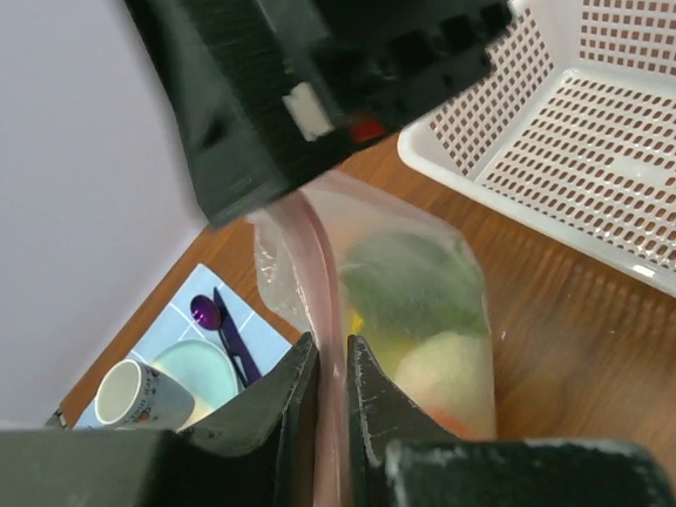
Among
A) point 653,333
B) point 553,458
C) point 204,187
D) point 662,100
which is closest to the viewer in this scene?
point 553,458

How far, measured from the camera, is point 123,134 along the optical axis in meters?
0.608

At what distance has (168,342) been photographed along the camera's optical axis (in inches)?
24.68

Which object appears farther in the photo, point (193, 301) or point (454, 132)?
point (193, 301)

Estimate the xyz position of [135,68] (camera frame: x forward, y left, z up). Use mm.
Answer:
(586, 252, 230)

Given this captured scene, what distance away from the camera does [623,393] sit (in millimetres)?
343

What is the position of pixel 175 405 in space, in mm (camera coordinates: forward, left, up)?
(518, 184, -172)

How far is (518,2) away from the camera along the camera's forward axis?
0.448 meters

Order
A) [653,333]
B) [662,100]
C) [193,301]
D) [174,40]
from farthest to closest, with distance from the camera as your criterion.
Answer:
[193,301]
[662,100]
[653,333]
[174,40]

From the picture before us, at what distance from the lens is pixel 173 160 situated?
0.661 meters

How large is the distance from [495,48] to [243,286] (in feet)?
1.345

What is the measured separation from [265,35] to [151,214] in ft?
2.073

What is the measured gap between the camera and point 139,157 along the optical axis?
0.632m

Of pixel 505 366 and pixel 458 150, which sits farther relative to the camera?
pixel 458 150

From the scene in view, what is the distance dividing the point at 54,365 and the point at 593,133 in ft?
2.513

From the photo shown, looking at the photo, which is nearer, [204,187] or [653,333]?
[204,187]

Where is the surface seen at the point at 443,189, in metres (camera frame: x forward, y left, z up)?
(0.523, -0.121, 0.073)

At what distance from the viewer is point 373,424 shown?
0.077 meters

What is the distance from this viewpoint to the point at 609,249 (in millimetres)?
299

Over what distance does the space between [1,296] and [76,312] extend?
0.093 meters

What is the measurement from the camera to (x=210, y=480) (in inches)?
1.78

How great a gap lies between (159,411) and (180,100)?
0.455 meters

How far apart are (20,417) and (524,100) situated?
0.805m
